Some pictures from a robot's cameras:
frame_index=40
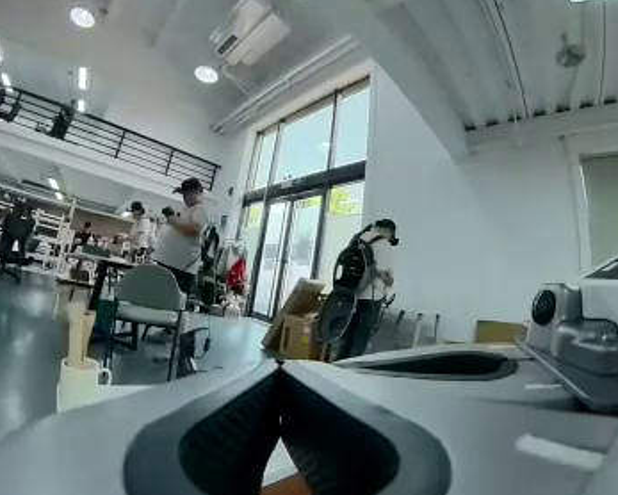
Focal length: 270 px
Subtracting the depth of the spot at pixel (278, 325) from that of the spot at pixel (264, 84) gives seven feet.
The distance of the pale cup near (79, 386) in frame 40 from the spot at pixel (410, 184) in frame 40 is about eleven feet.
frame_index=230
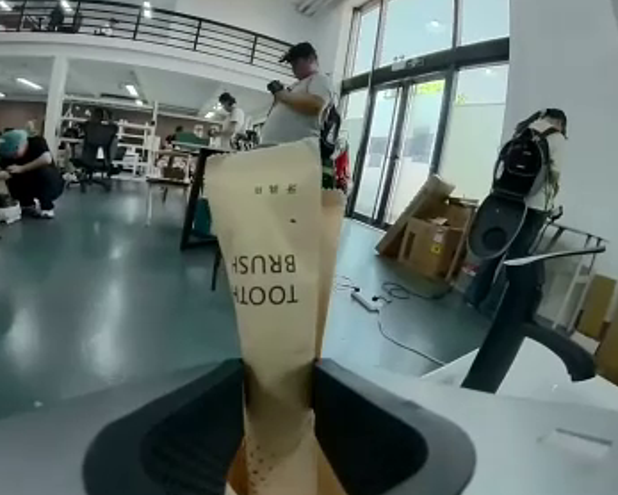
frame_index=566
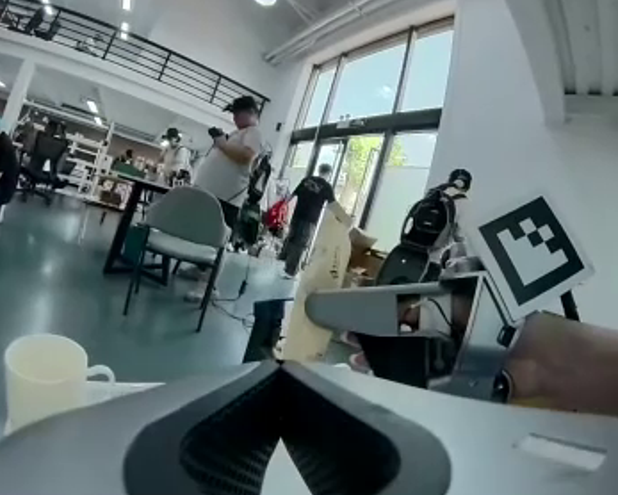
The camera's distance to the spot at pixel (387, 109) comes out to thirteen feet.
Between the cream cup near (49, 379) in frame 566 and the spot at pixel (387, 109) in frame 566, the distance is fifteen feet.
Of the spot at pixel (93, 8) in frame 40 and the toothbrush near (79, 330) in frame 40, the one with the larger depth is the spot at pixel (93, 8) in frame 40.
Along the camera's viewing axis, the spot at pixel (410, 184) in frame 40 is ten feet out.
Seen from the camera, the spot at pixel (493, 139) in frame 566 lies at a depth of eight feet.
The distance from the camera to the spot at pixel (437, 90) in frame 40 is six feet.
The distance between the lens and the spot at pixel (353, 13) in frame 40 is four feet.
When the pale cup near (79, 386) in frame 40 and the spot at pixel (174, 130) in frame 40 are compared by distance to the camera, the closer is the pale cup near (79, 386) in frame 40.
